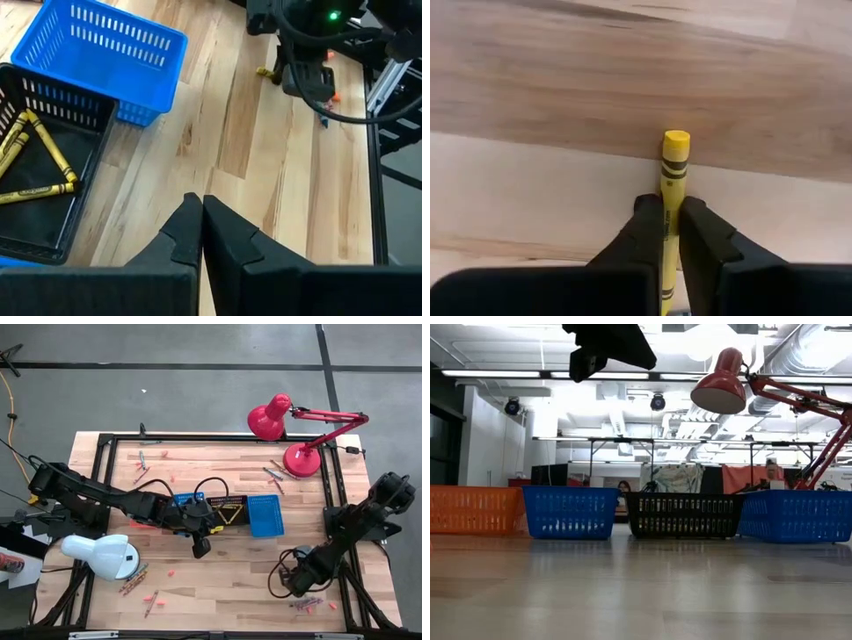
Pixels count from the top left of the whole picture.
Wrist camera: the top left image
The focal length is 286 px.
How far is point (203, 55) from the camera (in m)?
0.40
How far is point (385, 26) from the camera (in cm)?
24.9
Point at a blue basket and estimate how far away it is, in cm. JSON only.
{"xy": [149, 79], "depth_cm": 35.7}
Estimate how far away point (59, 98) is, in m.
0.28
